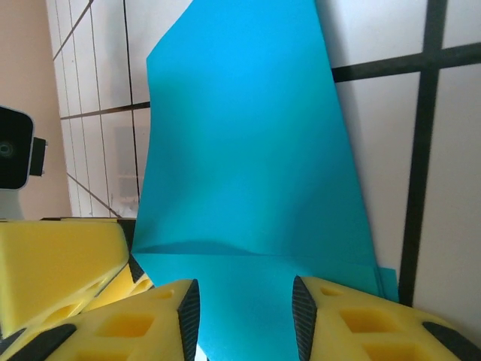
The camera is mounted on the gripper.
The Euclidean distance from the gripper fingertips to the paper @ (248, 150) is 2 inches.
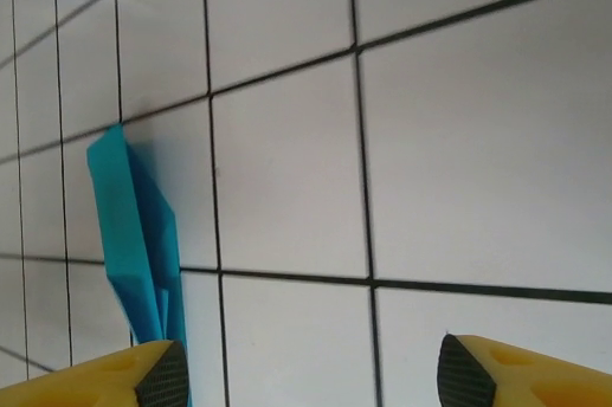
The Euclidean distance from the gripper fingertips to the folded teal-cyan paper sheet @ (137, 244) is 9 inches.
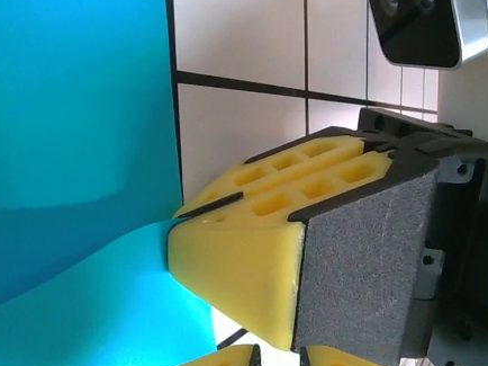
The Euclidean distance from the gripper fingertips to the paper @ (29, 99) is 3 inches.
